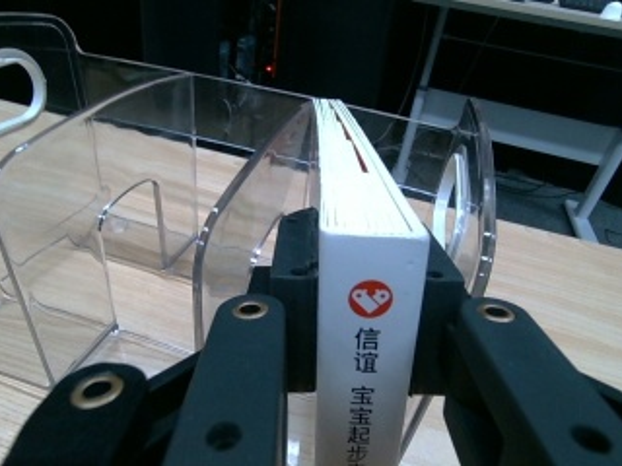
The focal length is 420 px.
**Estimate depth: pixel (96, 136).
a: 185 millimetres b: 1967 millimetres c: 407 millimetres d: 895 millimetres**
a

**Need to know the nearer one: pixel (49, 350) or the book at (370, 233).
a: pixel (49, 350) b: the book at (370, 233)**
b

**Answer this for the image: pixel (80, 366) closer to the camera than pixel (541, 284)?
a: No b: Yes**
b

